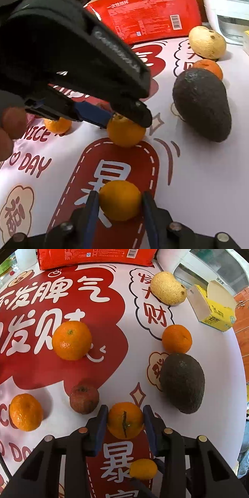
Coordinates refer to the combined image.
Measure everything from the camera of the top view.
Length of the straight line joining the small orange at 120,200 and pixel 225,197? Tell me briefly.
Estimated: 0.087 metres.

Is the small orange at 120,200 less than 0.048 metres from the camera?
Nope.

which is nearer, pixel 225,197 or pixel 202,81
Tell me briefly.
Pixel 225,197 is closer.

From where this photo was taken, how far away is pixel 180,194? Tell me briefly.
I'd say 0.119 metres.

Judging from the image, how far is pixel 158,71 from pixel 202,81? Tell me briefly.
The distance is about 0.142 metres.

